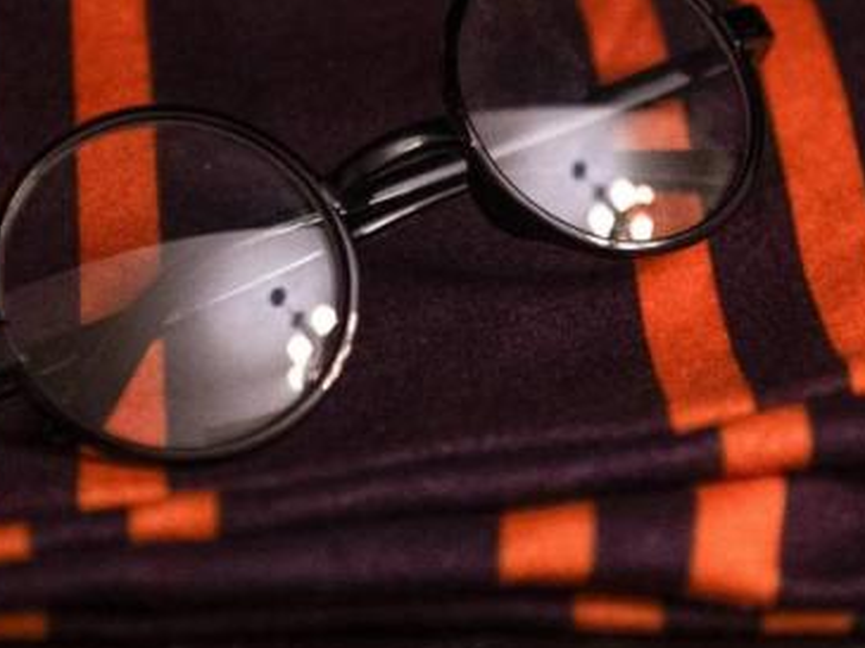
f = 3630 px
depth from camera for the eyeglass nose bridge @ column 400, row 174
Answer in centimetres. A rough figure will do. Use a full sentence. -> The eyeglass nose bridge @ column 400, row 174 is at a depth of 50 centimetres.
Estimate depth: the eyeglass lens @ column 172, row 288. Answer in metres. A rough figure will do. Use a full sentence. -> The eyeglass lens @ column 172, row 288 is at a depth of 0.49 metres.
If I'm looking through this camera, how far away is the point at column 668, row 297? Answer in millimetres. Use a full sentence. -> Looking through the camera, the point at column 668, row 297 is about 502 millimetres away.
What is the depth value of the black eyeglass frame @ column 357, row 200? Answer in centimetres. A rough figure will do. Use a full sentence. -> The z-distance from the camera to the black eyeglass frame @ column 357, row 200 is 50 centimetres.
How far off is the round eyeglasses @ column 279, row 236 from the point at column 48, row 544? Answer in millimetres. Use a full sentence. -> Between the point at column 48, row 544 and the round eyeglasses @ column 279, row 236, the distance is 59 millimetres.
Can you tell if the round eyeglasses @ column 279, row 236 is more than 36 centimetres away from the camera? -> yep
